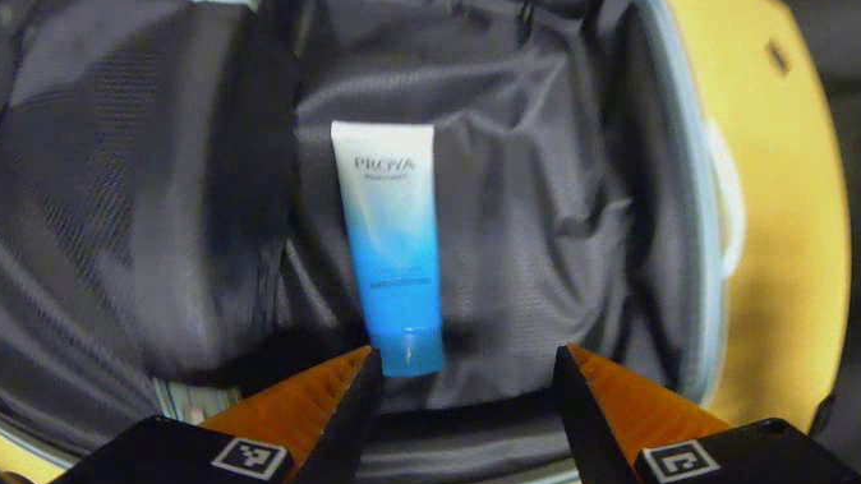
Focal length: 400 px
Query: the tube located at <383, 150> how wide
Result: 1.4 inches.
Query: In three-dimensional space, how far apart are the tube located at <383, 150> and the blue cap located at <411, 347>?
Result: 3.9 inches.
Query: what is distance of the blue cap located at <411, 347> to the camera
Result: 6.2 inches.
